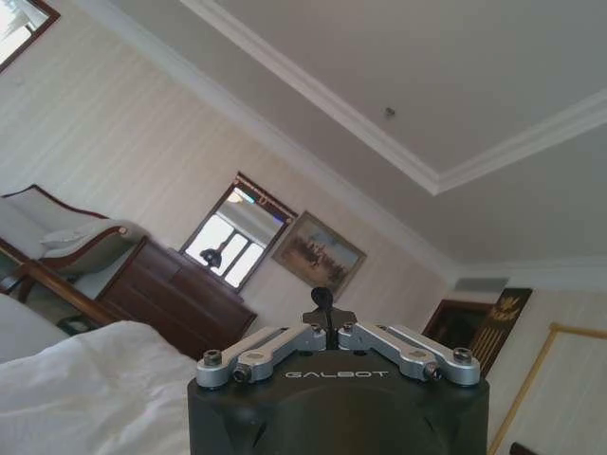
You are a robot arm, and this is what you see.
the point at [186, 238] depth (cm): 356.4
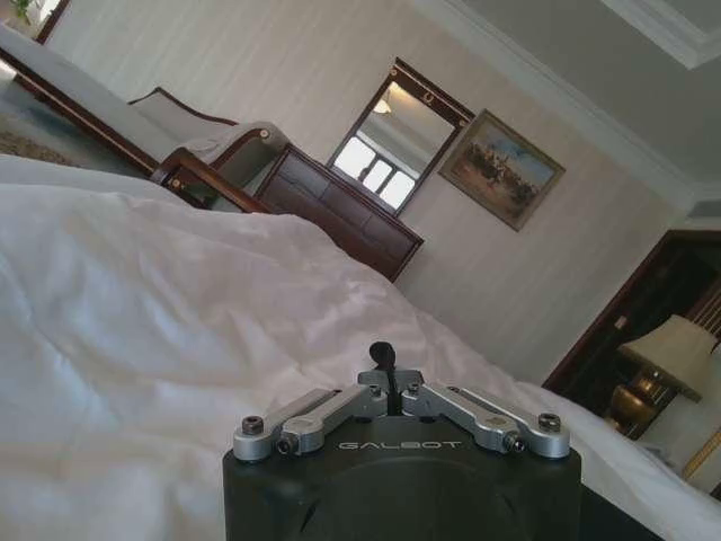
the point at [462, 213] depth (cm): 349.5
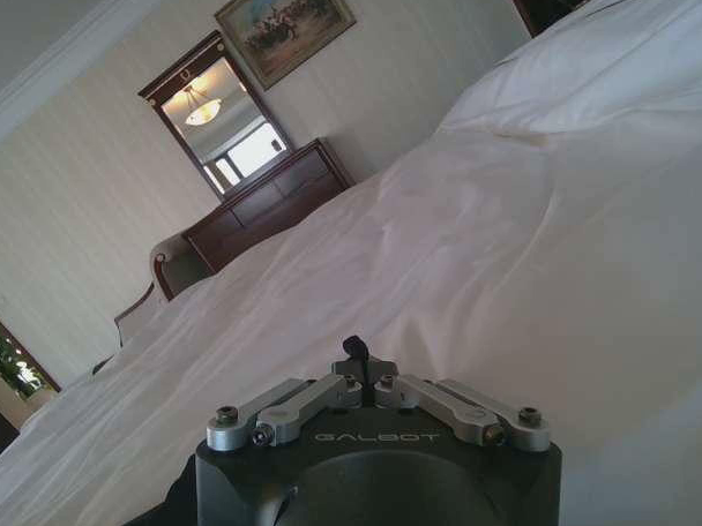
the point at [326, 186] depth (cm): 293.6
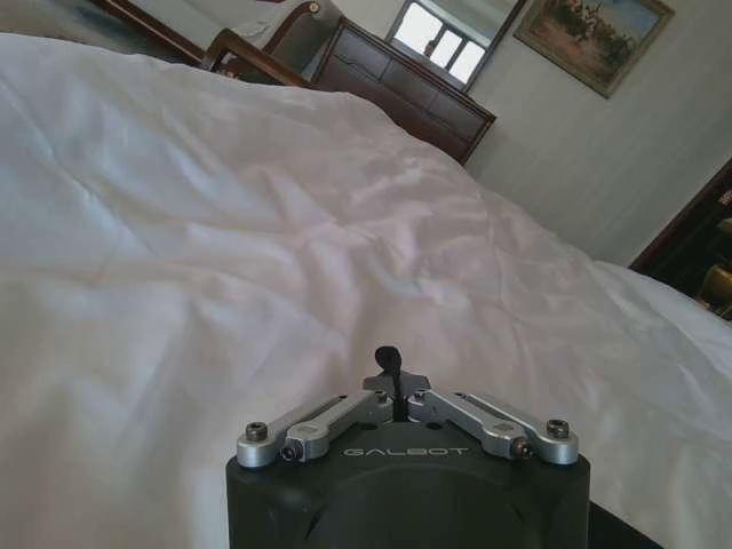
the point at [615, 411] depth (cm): 42.3
